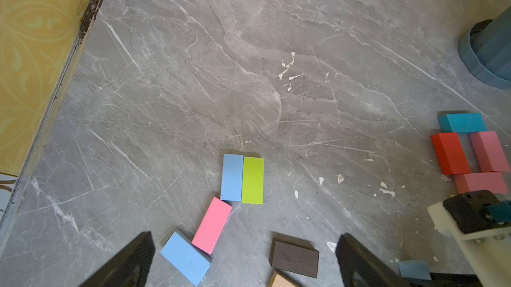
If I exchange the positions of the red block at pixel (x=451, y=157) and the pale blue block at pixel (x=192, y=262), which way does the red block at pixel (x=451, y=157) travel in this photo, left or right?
left
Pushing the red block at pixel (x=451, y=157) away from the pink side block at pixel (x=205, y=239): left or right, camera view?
right
